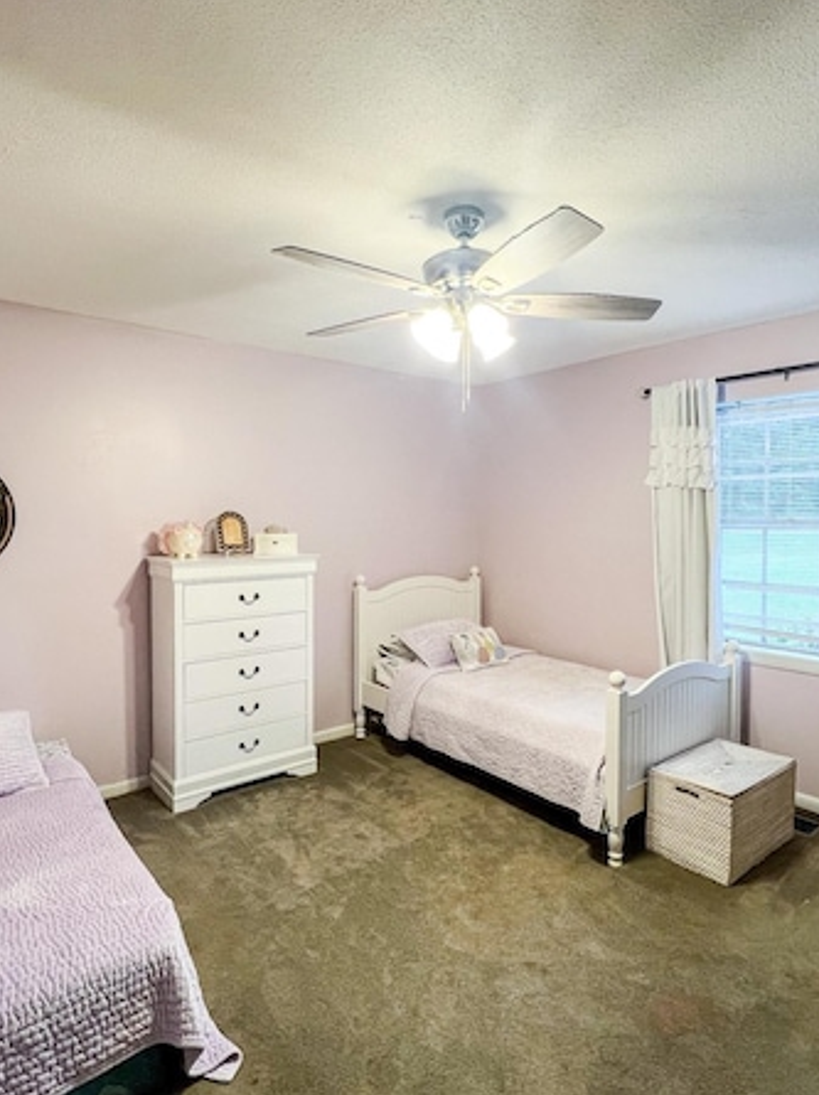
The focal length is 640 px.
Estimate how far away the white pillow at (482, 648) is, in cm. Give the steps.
Endpoints: (451, 648), (504, 648)
Physical span ≈ 32.9 cm
Span in the image = 504 - 451 = 53 px
Distance from the camera = focal length * physical span / span in the image = 640 * 32.9 / 53 = 397.3 cm
